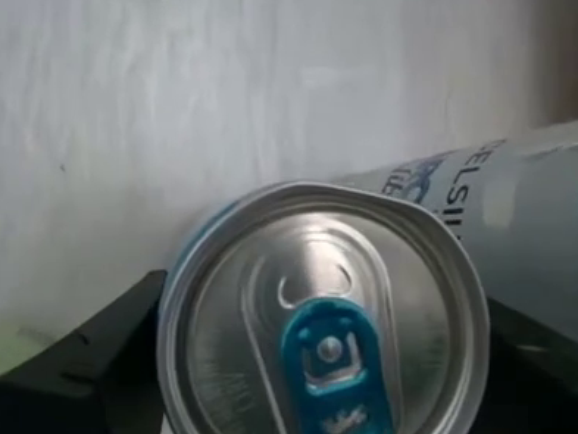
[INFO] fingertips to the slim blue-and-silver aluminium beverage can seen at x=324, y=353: 3.6cm
